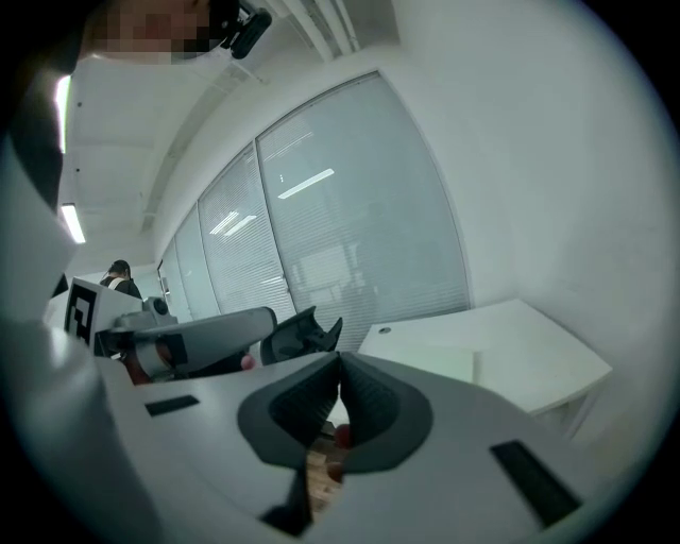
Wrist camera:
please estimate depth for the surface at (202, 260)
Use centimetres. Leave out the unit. 145.2
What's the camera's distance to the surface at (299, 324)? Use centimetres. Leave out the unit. 58.5
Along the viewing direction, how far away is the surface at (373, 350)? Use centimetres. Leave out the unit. 63.2
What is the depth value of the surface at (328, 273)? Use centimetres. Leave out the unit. 94.9
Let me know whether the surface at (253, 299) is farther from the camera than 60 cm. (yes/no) Yes.
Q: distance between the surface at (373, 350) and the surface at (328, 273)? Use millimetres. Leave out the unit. 499
